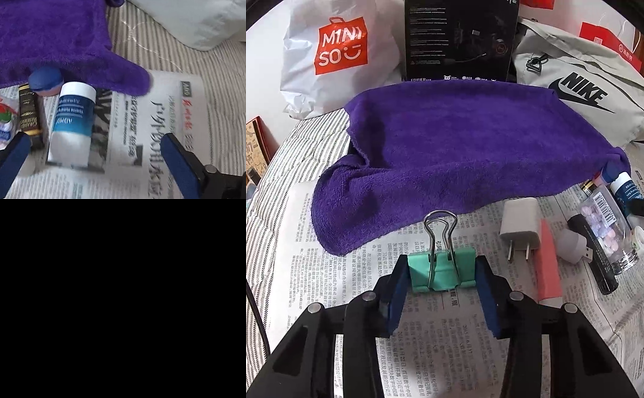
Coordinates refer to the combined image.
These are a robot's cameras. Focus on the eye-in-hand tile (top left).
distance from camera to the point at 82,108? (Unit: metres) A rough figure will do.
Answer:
It's about 0.14 m away.
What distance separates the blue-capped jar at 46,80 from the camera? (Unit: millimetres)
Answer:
Somewhere near 142 mm.
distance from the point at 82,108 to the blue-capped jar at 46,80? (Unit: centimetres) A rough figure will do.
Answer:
Roughly 5 cm.
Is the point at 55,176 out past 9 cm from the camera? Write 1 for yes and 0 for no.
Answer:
1
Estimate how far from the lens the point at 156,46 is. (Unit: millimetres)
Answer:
It's about 224 mm away.
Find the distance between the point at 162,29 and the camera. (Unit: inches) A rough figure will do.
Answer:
10 in from the camera.
